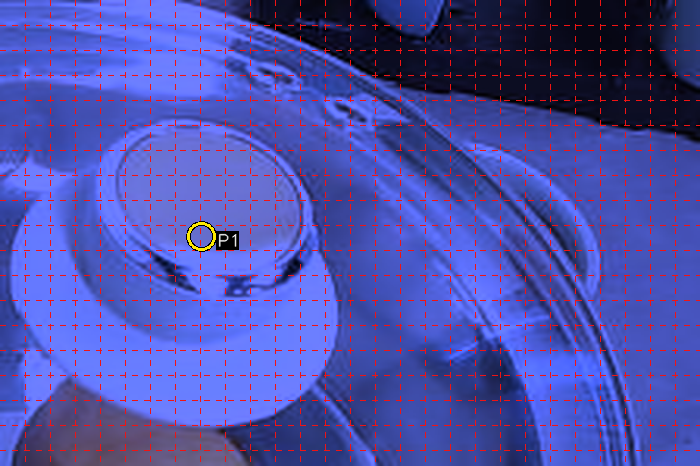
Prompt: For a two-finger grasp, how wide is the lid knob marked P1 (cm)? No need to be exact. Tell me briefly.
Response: Probably around 6 centimeters.

